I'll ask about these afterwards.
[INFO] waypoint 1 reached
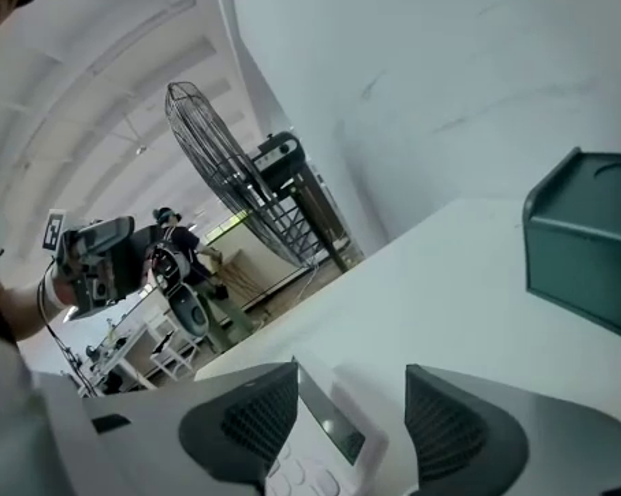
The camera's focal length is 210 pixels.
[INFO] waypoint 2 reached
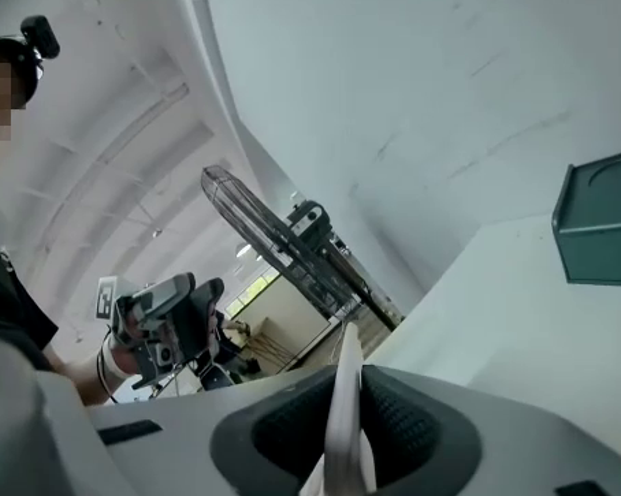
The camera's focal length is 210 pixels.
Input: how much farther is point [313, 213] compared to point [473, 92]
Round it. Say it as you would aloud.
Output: Fifty-four centimetres.
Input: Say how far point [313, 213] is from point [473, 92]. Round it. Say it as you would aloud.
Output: Sixty centimetres.
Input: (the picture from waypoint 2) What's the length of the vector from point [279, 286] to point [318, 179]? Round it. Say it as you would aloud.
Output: One hundred ninety-five centimetres.
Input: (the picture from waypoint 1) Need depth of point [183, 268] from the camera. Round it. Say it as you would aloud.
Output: One hundred sixty-two centimetres.
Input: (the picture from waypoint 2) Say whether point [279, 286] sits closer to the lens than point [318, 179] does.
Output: No.
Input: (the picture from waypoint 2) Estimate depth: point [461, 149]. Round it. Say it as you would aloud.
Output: Thirty centimetres.
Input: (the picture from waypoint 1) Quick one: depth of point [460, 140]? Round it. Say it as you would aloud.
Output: Twenty-six centimetres.
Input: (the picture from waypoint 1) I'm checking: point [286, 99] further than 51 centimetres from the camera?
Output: Yes.
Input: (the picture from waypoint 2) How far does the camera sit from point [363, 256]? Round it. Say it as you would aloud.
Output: One hundred forty-three centimetres.
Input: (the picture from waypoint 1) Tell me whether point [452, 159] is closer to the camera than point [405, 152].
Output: Yes.
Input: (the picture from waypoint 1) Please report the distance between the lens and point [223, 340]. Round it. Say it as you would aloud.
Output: One hundred ninety centimetres.
